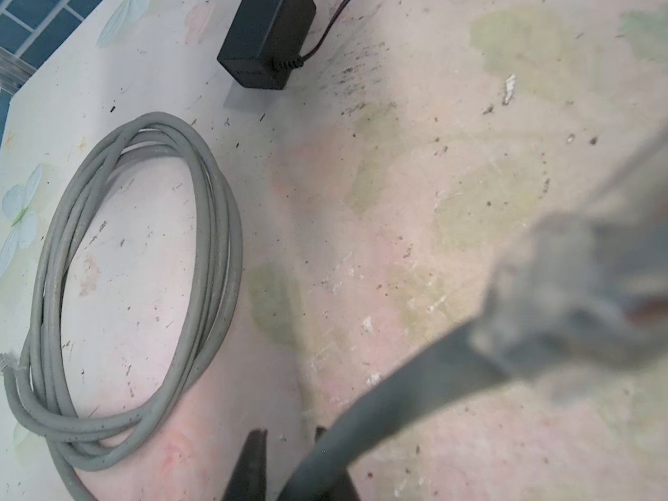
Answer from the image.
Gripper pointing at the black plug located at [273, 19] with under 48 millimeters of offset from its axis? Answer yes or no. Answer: No.
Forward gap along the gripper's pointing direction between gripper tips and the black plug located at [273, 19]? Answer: 15.1 centimeters.
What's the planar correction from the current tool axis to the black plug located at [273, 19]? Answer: 0.4 centimeters left, 9.9 centimeters up.
